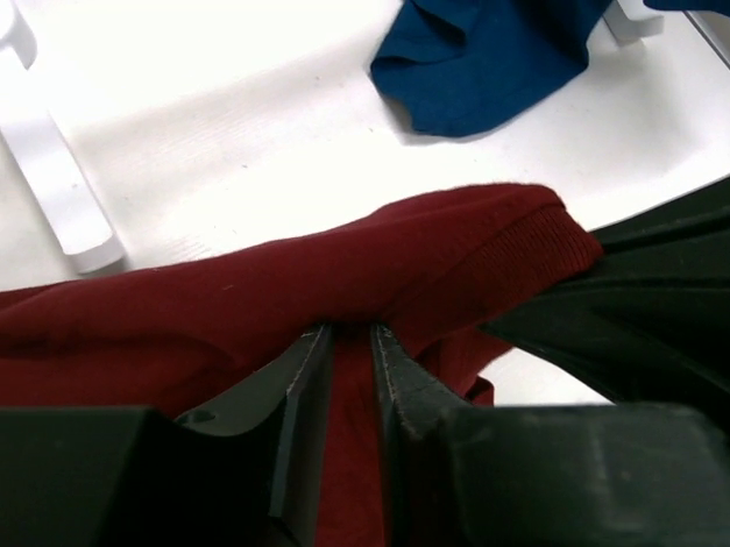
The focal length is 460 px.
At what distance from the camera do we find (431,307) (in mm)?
128

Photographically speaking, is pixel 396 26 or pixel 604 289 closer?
pixel 604 289

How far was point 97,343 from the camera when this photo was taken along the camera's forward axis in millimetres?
196

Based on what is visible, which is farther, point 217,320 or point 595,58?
point 595,58

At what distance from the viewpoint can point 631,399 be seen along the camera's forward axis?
0.372ft

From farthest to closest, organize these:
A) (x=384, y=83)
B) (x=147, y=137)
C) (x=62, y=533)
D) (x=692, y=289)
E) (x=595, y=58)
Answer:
(x=595, y=58), (x=384, y=83), (x=147, y=137), (x=692, y=289), (x=62, y=533)

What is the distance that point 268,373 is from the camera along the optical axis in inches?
3.86

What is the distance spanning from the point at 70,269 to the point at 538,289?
0.285 metres

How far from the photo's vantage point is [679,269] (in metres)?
0.090

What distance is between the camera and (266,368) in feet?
0.330

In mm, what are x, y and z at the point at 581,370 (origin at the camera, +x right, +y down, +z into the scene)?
(58, 26, 120)

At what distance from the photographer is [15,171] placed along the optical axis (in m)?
0.292

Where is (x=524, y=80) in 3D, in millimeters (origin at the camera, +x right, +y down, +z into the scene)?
(135, -163, 385)

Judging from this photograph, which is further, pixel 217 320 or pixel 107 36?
pixel 107 36

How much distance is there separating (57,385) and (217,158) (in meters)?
0.179

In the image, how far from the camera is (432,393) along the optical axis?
3.35 inches

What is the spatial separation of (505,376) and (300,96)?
25.8 centimetres

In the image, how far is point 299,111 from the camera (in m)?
0.345

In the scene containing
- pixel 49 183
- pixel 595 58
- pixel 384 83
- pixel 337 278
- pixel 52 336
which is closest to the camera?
pixel 337 278

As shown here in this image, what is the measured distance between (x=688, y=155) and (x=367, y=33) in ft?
1.016

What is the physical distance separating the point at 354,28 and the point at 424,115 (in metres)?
0.099

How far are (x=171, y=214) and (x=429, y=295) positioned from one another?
0.777 ft

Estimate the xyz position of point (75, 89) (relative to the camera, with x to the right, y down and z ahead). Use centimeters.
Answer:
(-20.1, -12.8, 31.4)
